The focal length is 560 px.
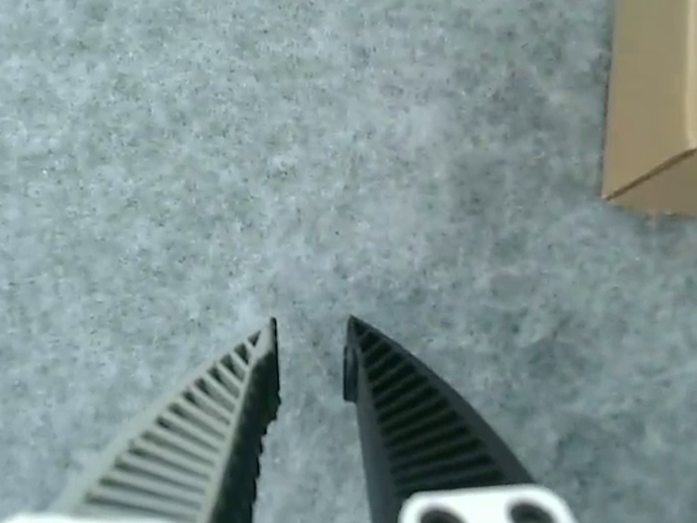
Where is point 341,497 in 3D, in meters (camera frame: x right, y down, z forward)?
(-0.002, 0.064, 0.151)

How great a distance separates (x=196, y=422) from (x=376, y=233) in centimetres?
8.1

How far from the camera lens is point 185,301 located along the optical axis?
155mm

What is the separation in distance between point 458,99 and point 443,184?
0.026m

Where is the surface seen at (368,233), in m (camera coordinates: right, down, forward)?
(0.006, -0.008, 0.161)

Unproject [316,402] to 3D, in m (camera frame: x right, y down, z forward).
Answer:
(-0.009, 0.039, 0.153)

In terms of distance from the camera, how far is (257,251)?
0.158 metres

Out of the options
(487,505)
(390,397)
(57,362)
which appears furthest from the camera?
(57,362)

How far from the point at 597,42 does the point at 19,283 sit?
182mm

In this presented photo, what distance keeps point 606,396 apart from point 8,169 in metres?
0.180

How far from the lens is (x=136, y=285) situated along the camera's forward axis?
15.5cm

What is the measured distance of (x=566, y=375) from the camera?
15.9 centimetres

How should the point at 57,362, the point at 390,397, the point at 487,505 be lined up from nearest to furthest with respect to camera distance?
the point at 487,505 → the point at 390,397 → the point at 57,362

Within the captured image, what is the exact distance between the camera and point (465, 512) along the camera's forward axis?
75mm

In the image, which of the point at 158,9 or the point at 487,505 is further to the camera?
the point at 158,9

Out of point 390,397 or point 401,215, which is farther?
point 401,215

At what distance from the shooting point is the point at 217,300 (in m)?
0.156

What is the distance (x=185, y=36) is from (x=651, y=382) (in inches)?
6.54

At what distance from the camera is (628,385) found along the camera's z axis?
159mm

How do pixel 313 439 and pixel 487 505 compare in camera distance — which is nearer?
pixel 487 505

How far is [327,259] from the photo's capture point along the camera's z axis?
15.9 centimetres

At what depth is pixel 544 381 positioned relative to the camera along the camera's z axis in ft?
0.519

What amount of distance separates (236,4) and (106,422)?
125mm
